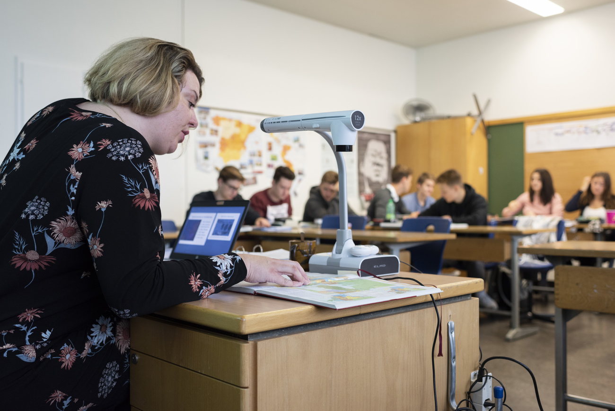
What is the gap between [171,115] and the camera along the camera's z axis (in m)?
1.05

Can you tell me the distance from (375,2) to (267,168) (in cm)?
240

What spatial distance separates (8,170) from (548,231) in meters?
4.01

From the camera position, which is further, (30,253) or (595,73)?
(595,73)

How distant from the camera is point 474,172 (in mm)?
7121

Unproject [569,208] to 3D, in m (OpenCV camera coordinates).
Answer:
(3.24, 0.03, 6.32)

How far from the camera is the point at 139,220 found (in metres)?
0.84

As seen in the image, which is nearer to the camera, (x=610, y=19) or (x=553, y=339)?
(x=553, y=339)

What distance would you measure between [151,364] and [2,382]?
0.88ft

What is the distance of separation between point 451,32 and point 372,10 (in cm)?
156

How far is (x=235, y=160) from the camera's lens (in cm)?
579

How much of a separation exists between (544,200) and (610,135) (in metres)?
1.13

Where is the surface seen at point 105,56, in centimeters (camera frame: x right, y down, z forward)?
(-41, -31, 104)

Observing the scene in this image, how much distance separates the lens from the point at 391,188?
220 inches

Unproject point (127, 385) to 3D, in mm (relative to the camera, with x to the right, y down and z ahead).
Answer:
(-382, 381, 1084)

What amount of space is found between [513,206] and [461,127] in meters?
1.35

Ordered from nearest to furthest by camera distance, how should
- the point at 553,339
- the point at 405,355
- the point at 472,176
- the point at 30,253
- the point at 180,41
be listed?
the point at 30,253
the point at 405,355
the point at 553,339
the point at 180,41
the point at 472,176

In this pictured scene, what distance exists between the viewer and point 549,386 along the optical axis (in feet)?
8.66

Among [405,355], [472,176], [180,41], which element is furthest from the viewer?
[472,176]

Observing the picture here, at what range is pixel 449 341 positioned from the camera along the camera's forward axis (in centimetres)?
116

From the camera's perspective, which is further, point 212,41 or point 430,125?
point 430,125

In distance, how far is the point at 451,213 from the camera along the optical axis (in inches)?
190

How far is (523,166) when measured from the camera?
6.92 m
